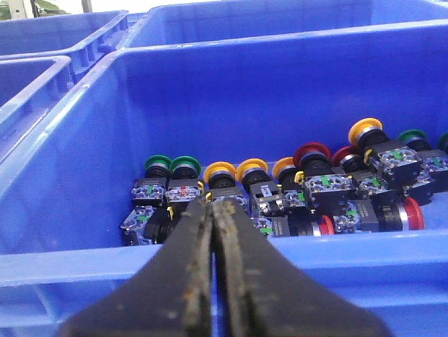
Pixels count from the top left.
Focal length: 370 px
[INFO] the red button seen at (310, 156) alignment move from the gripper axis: 10.7 cm to the right, 7.9 cm down
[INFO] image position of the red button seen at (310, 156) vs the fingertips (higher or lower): higher
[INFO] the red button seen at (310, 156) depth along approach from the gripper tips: 25.6 cm
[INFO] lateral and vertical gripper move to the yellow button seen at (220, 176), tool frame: 1.4 cm to the right, 10.6 cm down
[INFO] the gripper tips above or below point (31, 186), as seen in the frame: below
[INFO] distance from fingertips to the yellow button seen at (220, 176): 28.6 cm
